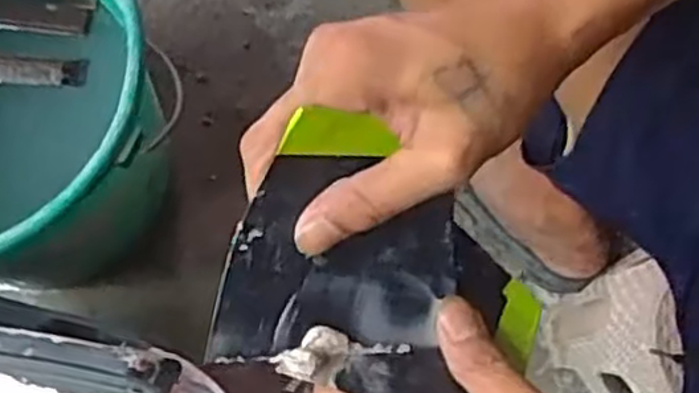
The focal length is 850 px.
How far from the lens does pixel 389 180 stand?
31.1 centimetres

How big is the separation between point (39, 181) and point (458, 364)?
41.8cm

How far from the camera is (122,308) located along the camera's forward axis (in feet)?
2.458

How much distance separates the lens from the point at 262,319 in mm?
322

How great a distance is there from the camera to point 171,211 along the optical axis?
2.545ft

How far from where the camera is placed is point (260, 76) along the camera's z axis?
2.690ft

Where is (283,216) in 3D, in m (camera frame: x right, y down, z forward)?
(-0.025, 0.007, 0.321)

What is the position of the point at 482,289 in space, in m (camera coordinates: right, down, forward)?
(0.060, 0.042, 0.396)

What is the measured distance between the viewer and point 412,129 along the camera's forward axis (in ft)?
1.037

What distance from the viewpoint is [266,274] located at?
1.057 ft

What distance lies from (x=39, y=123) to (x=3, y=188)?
5.7 cm

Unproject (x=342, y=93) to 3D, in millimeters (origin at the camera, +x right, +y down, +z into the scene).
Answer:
(-3, -37, 301)

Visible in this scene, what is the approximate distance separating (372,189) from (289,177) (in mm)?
31

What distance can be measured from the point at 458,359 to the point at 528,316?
49 millimetres

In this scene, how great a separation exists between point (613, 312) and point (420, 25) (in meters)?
0.397

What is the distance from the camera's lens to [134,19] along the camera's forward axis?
55.9cm

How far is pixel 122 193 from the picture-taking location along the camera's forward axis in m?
0.672

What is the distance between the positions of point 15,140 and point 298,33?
30.5cm
